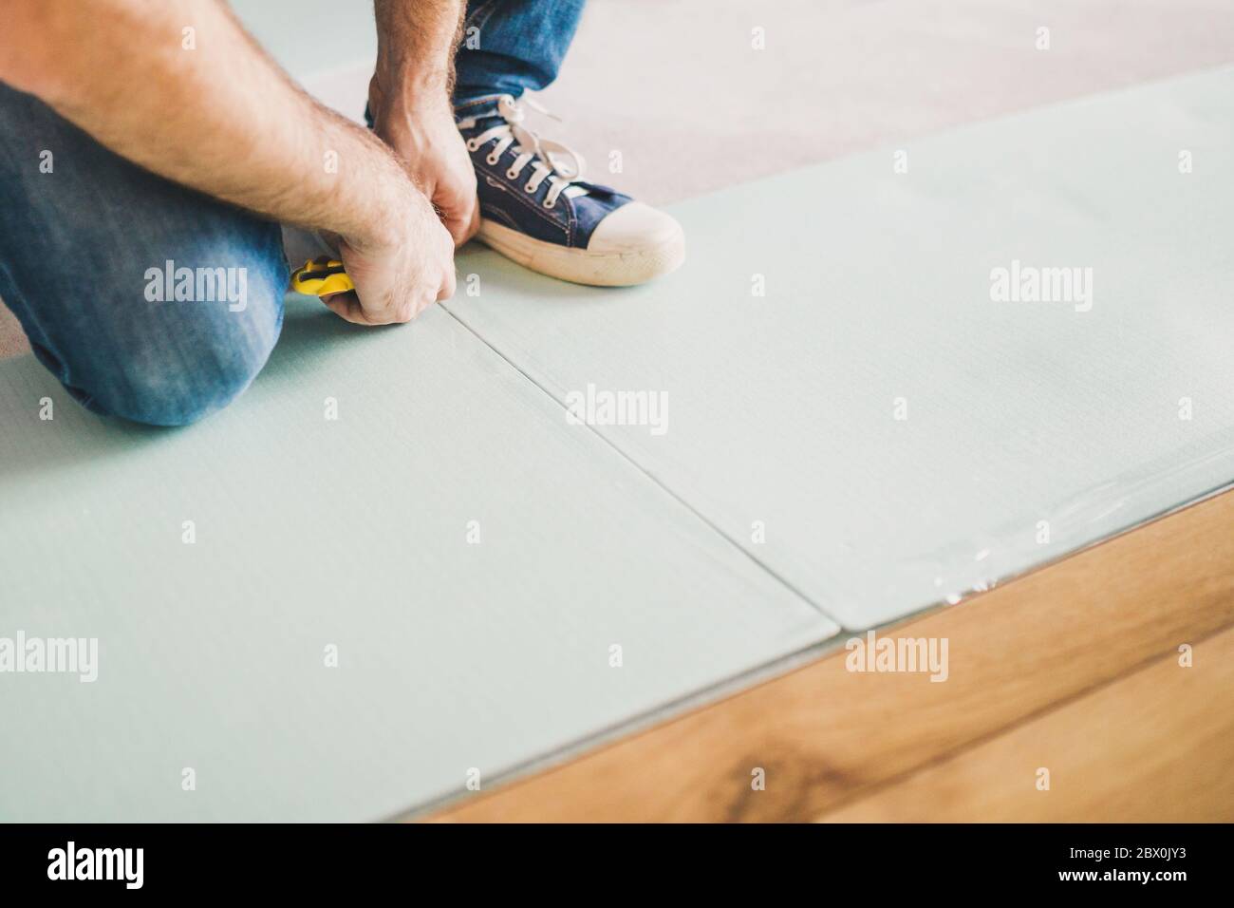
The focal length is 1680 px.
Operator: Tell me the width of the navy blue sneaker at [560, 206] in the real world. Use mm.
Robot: Around 111 mm, I'd say.
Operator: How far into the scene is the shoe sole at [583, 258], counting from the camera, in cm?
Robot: That's 151.9 cm.
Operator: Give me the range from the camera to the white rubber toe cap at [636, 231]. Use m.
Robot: 1.502 m or so.
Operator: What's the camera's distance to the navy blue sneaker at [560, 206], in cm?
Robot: 153.5 cm.
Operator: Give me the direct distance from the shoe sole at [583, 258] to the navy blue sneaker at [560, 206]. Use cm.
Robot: That's roughly 5.6 cm.
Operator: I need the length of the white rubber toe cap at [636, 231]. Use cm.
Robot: That's around 8.0 cm.
